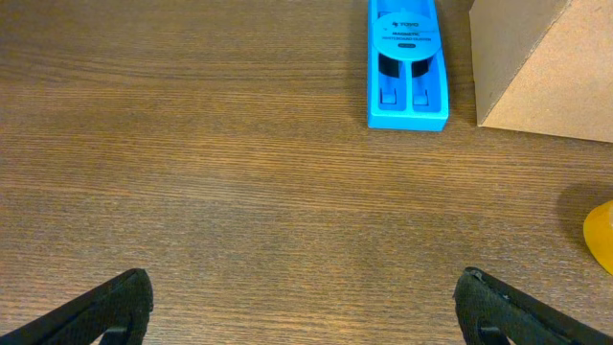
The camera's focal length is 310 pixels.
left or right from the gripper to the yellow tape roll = right
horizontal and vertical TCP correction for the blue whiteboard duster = right: 7.2 cm, then up: 4.0 cm
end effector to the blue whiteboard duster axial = 16.1 cm
